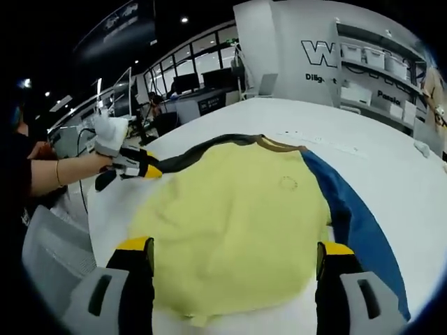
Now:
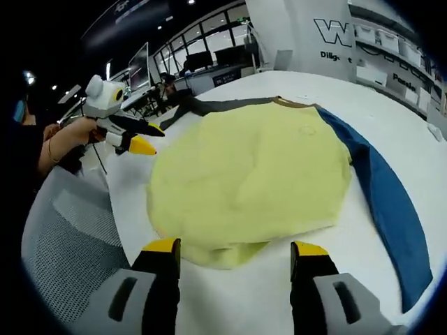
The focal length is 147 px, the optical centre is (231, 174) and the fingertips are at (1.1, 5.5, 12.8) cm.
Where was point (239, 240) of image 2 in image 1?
[206, 313]
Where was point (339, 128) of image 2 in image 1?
[323, 178]
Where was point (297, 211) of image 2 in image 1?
[265, 286]
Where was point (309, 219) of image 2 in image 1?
[276, 294]
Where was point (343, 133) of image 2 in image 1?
[327, 185]
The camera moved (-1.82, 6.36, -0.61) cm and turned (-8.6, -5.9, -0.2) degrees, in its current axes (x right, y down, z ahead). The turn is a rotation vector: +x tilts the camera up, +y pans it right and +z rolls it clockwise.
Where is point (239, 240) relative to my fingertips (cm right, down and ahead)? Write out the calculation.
Same point in image 1: (206, 313)
Lens distortion: too large to triangulate
Depth ≈ 13.7 cm
Right of the camera ≈ 0.8 cm
Down from the camera ≈ 6.6 cm
Offset = (right, down, depth) - fingertips = (0.8, 6.6, 13.7) - (1.1, 5.5, 12.8) = (-0.3, 1.1, 0.9) cm
If I closed now, would that point be between the fingertips? maybe
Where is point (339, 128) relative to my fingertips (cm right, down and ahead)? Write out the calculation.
Same point in image 1: (323, 178)
Lens distortion: too large to triangulate
Depth ≈ 22.2 cm
Right of the camera ≈ 21.2 cm
Down from the camera ≈ -9.0 cm
Offset = (right, down, depth) - fingertips = (21.2, -9.0, 22.2) - (1.1, 5.5, 12.8) = (20.1, -14.5, 9.4) cm
If I closed now, would that point be between the fingertips? no
